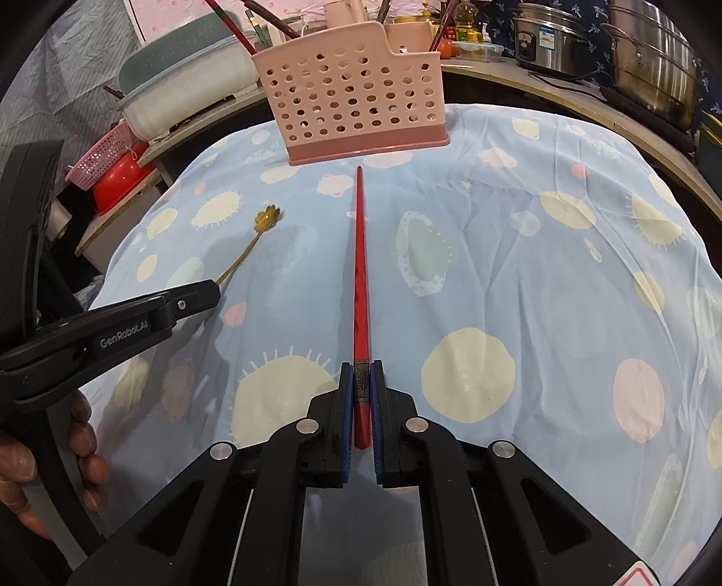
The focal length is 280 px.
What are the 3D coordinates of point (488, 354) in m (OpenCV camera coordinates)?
(0.063, 0.026, 0.129)

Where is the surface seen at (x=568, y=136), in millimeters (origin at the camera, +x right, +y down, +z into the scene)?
(241, -196, 217)

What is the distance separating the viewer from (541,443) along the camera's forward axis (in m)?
0.10

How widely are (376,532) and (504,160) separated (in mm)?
306

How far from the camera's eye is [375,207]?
211 mm

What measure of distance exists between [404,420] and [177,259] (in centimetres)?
26.1

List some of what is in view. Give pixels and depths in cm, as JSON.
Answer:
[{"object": "red chopstick", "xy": [361, 280], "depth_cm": 16.0}]

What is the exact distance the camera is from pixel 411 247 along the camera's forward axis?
0.589 feet

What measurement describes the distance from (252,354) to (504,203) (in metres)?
0.21

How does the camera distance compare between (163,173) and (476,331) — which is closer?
(476,331)

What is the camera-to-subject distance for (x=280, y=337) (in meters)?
0.16

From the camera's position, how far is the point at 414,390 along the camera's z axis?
0.13 metres

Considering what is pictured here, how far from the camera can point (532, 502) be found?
0.05 m

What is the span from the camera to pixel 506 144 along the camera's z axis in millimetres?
239

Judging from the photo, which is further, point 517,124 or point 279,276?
point 517,124

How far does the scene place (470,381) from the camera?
12.3cm

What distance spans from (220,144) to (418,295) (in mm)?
478

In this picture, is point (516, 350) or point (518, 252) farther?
point (518, 252)
